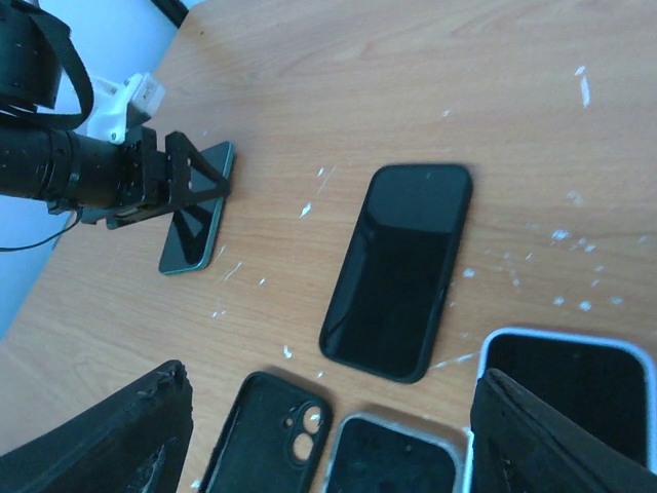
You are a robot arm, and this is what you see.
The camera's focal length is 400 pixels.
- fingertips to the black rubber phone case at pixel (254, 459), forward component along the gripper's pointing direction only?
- About 99 mm along the axis.
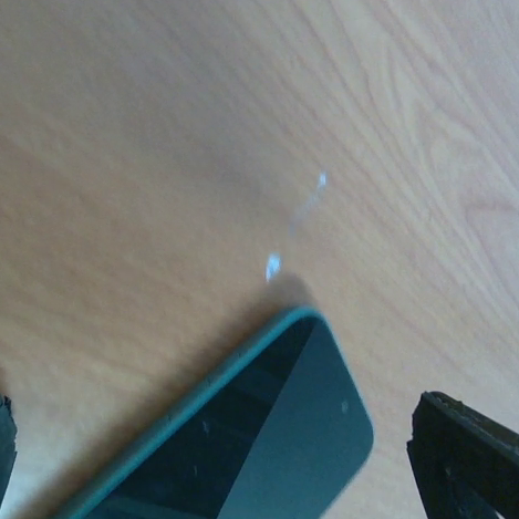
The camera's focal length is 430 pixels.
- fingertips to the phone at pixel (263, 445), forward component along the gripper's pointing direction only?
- About 23 mm along the axis.
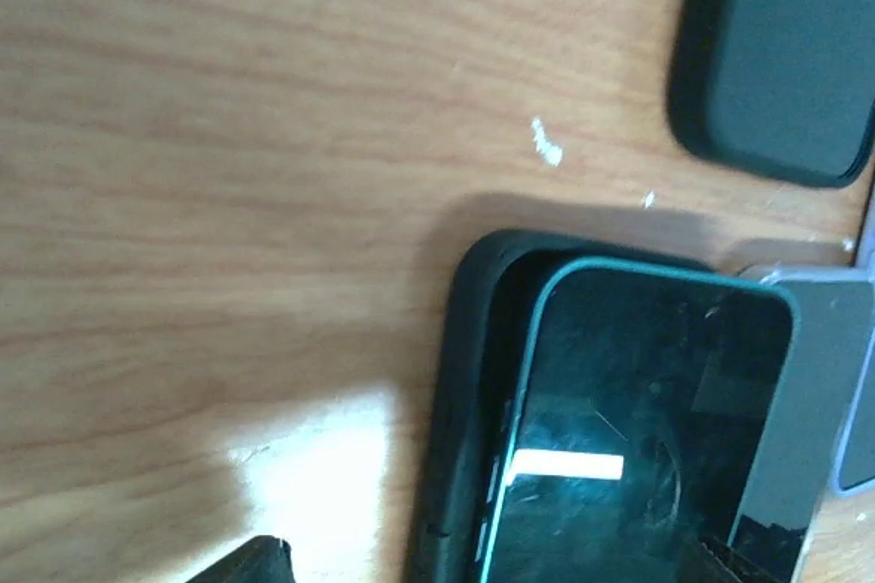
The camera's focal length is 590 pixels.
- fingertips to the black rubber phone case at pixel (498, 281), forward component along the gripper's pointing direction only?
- About 31 mm along the axis.
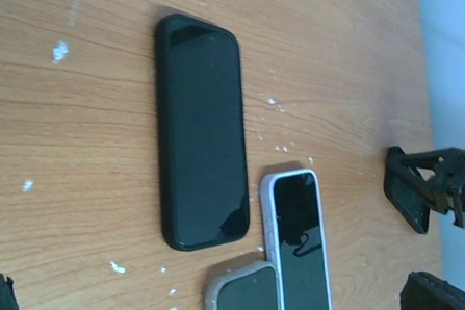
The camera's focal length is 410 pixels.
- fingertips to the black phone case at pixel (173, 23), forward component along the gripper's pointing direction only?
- About 195 mm along the axis.
